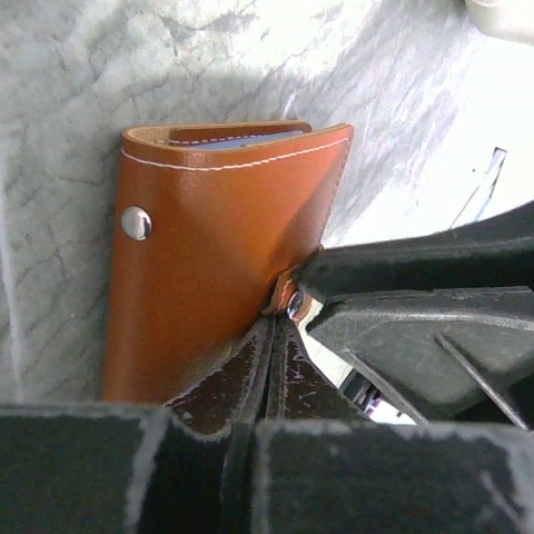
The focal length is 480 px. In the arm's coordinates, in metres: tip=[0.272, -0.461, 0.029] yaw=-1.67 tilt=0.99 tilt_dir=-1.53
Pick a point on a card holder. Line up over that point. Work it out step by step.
Card holder: pixel (205, 234)
Going straight down, the gripper lands at: (276, 326)
Offset right in the image ≈ -0.021 m
Offset up in the image ≈ 0.050 m
Image right, in the arm's axes = (cos(yaw), sin(yaw)) = (cos(-1.67), sin(-1.67)) = (-0.099, -0.995)
Image up, in the arm's axes = (-sin(yaw), cos(yaw)) = (0.995, -0.099)
Move = offset right * image right + offset up * image up = -0.021 * (-0.099, -0.995) + 0.050 * (0.995, -0.099) = (0.052, 0.016) m
Target = tip + move = (0.272, -0.461) + (0.052, 0.016) = (0.324, -0.445) m
Length of the move = sqrt(0.052^2 + 0.016^2) = 0.054 m
Lined up already (within 0.02 m)? 0.054 >= 0.02, so no
